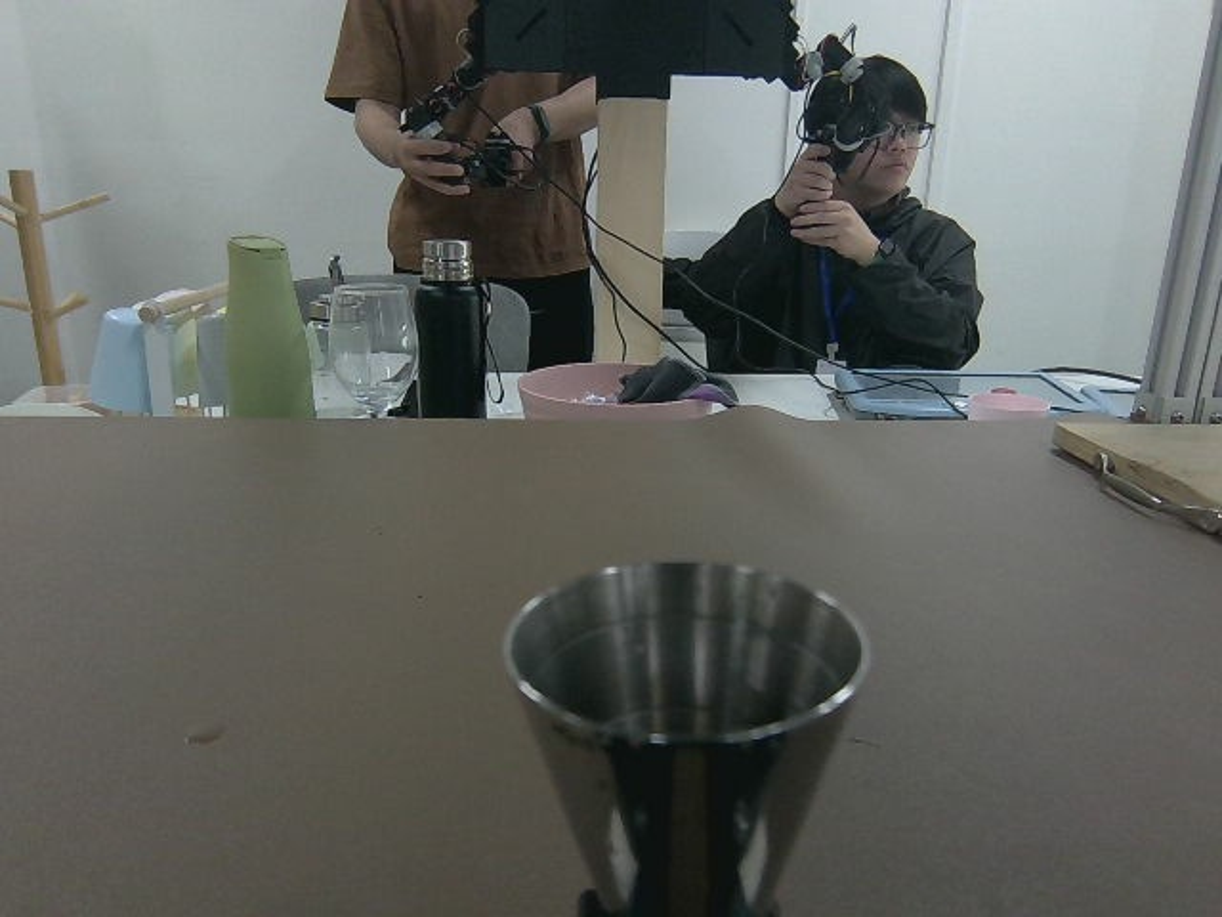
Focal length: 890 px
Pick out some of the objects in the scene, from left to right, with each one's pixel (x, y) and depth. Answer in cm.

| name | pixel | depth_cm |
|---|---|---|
| wooden mug rack | [21, 211] | 100.0 |
| light blue cup | [119, 379] | 81.6 |
| clear wine glass | [373, 339] | 75.9 |
| black thermos bottle | [449, 318] | 88.3 |
| gray chair | [508, 323] | 142.2 |
| pink bowl | [558, 390] | 92.9 |
| dark gray cloth | [671, 379] | 81.1 |
| blue tray | [879, 394] | 115.2 |
| pink bowl | [1005, 404] | 91.0 |
| wooden cutting board | [1177, 463] | 55.8 |

